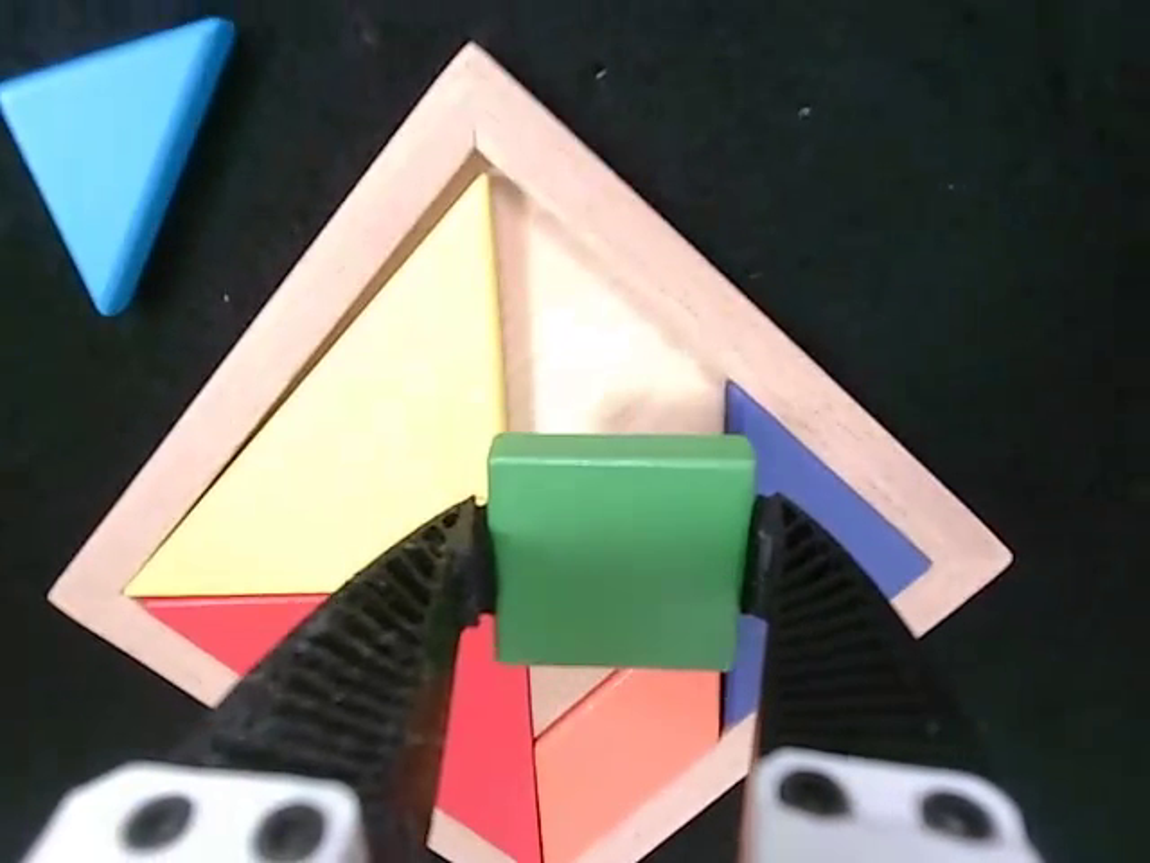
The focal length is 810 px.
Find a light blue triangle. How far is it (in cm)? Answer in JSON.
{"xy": [105, 121], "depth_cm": 12.4}
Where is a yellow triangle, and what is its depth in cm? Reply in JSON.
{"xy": [381, 435], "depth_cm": 14.8}
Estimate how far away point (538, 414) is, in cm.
14.8
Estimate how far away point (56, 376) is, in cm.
14.6
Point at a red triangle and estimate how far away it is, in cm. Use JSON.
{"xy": [238, 630], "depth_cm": 16.2}
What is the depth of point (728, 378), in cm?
14.5
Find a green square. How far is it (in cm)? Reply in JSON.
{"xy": [617, 531], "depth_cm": 12.4}
